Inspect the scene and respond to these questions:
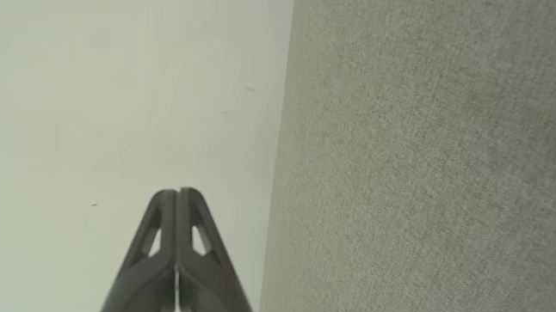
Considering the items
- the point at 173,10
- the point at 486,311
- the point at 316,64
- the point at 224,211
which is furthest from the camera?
the point at 224,211

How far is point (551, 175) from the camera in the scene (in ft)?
0.515

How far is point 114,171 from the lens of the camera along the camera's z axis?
1.949 ft

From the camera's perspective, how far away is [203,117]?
603 mm

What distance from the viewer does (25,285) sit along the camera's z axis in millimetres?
581

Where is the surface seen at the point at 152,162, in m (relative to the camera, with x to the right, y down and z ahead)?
(-0.185, 0.007, 0.607)

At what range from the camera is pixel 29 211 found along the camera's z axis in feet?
1.820

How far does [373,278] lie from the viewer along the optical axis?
254 mm

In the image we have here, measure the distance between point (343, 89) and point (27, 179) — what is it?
18.49 inches

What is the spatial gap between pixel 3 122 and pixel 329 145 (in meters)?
0.449

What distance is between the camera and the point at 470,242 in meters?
0.188

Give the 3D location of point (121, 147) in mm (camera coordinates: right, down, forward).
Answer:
(-225, -14, 585)

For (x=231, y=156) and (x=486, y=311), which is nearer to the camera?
(x=486, y=311)

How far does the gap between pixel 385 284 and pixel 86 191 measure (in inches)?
18.78

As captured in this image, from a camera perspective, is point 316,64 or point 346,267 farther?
point 316,64

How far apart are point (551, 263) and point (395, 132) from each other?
3.93 inches

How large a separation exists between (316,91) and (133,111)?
1.048ft

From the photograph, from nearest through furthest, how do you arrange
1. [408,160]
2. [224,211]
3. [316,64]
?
1. [408,160]
2. [316,64]
3. [224,211]

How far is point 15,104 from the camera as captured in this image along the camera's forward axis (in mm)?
518

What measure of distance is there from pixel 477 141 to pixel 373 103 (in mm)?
81

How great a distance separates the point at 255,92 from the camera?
60.8 cm

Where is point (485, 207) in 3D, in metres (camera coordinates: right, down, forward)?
(0.080, 0.021, 0.182)

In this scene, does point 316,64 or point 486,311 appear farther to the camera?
point 316,64
